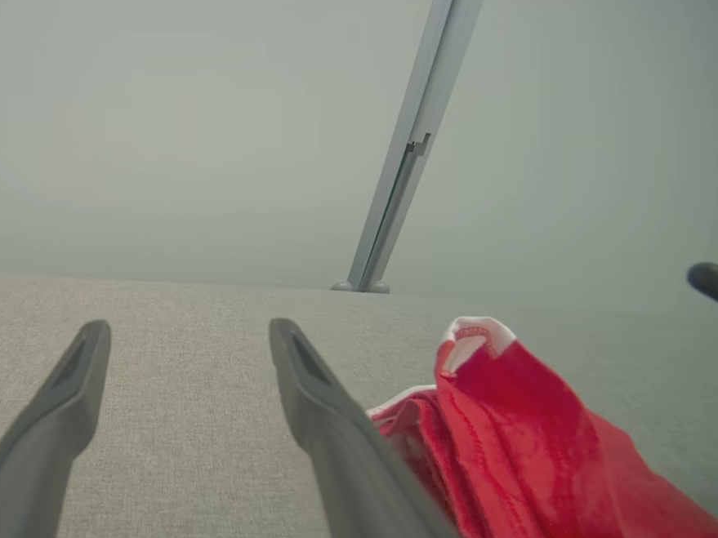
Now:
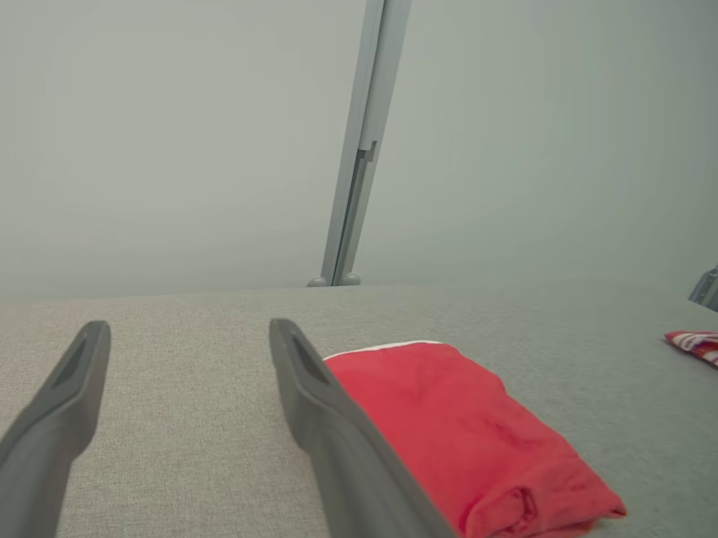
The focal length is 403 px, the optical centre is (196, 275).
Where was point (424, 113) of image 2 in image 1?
[488, 104]
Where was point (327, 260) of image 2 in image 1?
[357, 260]
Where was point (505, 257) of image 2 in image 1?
[550, 279]
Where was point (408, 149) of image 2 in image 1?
[464, 145]
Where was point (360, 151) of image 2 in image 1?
[410, 144]
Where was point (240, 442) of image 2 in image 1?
[278, 499]
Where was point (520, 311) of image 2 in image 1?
[606, 344]
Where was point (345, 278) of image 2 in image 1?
[374, 285]
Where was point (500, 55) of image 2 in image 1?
[582, 47]
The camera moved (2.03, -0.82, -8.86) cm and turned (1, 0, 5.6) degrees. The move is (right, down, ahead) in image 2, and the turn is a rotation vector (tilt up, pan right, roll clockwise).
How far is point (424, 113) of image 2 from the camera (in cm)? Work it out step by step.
Same point in image 1: (488, 104)
Lens distortion: too large to triangulate
Depth by eye ≈ 67.5 cm
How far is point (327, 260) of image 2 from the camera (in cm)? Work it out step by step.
Same point in image 1: (357, 260)
Lens distortion: small
With the camera's turn undone = (357, 260) rotated by (-1, 0, -5.6) degrees = (355, 251)
Parallax in x = 355 - 327 = 28 px
Pixels from centre = 355 - 196 = 159 px
Depth = (focal length * move right - pixels from centre * move ahead) / parallax = (403 * 2.03 - 159 * (-8.86)) / 28 = (818.09 - (-1408.74)) / 28 = 2226.83 / 28 = 79.5 cm
